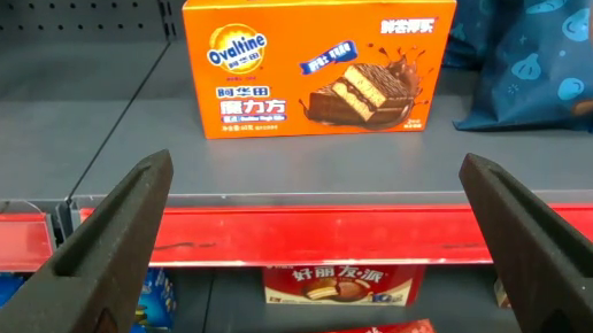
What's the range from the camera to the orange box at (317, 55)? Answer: The orange box at (317, 55) sits about 26.7 centimetres away.
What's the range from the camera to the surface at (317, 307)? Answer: The surface at (317, 307) sits about 64.1 centimetres away.
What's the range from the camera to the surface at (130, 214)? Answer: The surface at (130, 214) sits about 9.2 centimetres away.
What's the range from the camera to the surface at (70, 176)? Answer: The surface at (70, 176) sits about 26.8 centimetres away.
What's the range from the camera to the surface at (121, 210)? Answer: The surface at (121, 210) sits about 9.3 centimetres away.
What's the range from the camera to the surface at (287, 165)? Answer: The surface at (287, 165) sits about 27.5 centimetres away.
